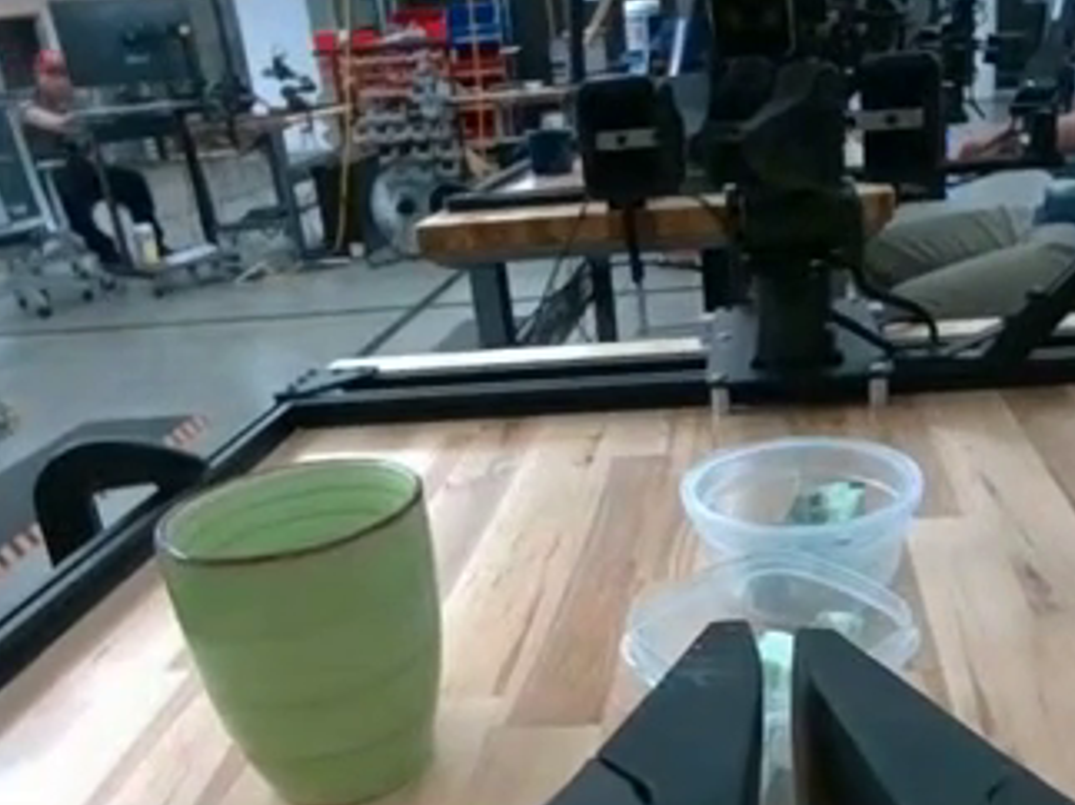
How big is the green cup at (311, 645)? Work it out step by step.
Real size: about 12.1 cm
Endpoints: (282, 471), (337, 802)
Size in the image = sqrt((337 - 282)^2 + (802 - 471)^2) = 336 px
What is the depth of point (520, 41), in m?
4.112
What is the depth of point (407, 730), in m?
0.377
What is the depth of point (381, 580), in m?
0.349
